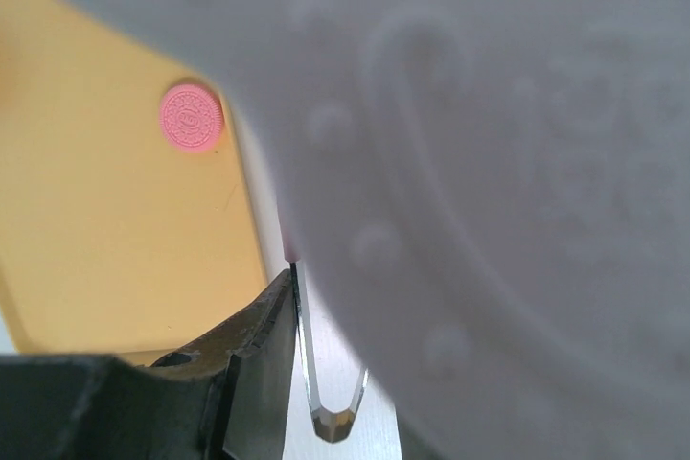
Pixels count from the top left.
If the next step is grabbing the pink round, which way, left or right in the camera image, should the gripper head? left
If you stood in front of the camera, facing it, which way, left or right, would you turn your head to look straight at the pink round? right
